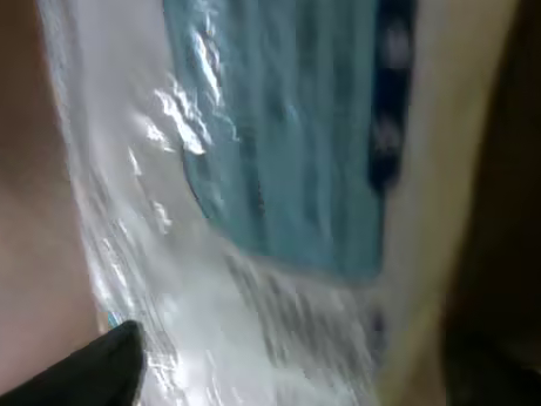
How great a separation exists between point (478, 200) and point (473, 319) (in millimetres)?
31

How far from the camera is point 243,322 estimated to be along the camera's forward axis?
13.6cm

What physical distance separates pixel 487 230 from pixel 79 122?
5.94 inches

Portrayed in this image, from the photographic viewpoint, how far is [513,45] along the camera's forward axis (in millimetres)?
72

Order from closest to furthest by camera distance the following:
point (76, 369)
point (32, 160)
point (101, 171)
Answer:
point (76, 369) → point (101, 171) → point (32, 160)

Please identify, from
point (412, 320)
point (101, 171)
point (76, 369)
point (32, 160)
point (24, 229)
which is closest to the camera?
point (76, 369)

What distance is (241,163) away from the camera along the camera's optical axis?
116 mm

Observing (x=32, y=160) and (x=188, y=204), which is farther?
(x=32, y=160)

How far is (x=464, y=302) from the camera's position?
9.1cm

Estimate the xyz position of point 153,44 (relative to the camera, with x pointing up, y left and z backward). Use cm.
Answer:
(5.0, 3.7, -12.2)

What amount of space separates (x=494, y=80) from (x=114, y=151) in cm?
13.0

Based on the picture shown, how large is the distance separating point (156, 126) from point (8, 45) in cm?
9.5

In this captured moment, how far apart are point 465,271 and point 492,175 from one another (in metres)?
0.024

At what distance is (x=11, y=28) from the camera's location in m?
0.166

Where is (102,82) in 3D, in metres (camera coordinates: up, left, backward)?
(0.044, 0.061, -0.142)

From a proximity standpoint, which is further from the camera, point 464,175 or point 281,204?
point 281,204

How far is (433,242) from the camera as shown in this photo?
91 mm

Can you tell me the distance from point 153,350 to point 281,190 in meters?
0.108

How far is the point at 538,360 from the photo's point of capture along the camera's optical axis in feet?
0.277

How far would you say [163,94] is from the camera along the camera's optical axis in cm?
12.6

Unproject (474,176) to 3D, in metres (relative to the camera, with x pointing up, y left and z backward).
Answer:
(0.006, -0.046, -0.083)

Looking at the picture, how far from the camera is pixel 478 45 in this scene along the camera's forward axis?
0.244ft

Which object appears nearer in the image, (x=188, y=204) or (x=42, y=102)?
(x=188, y=204)
